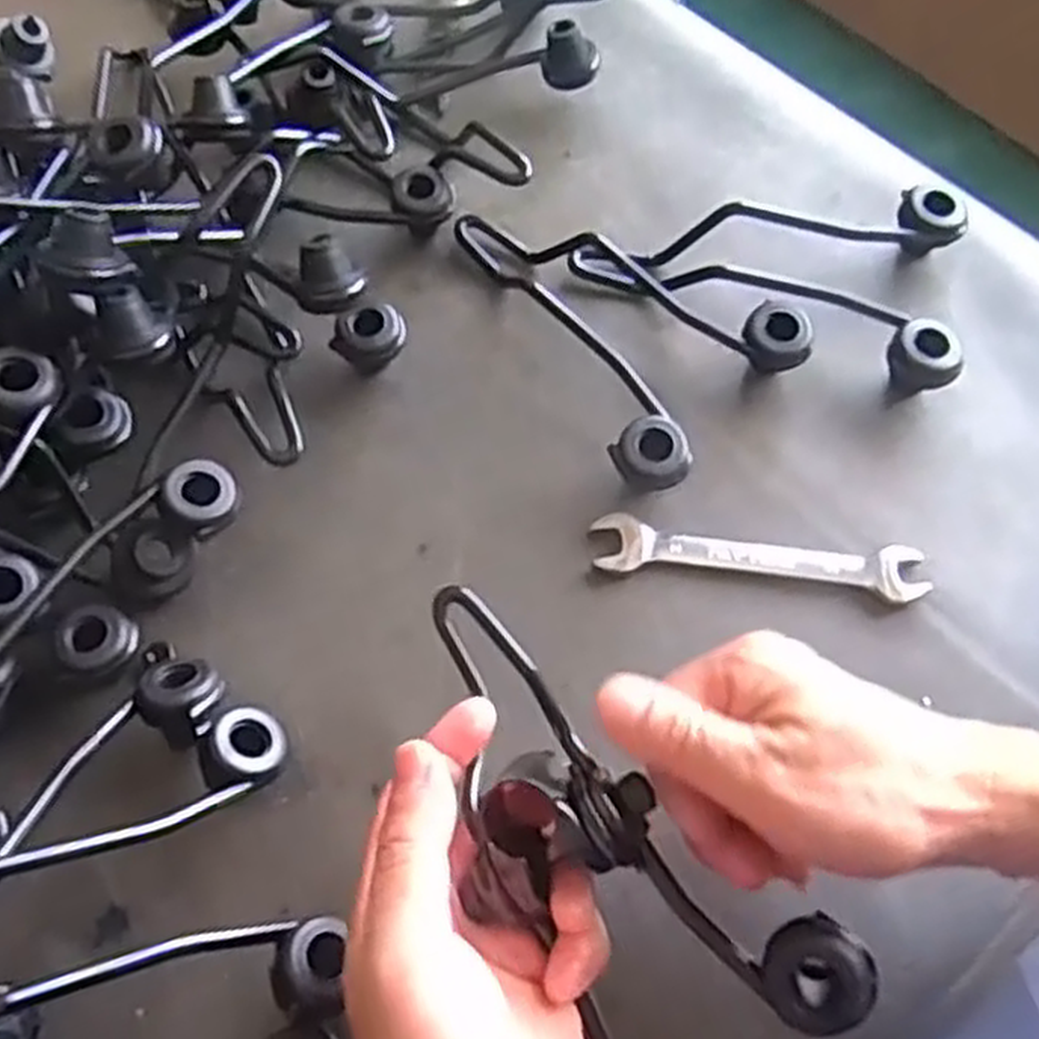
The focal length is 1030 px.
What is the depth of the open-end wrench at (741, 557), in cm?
45.5
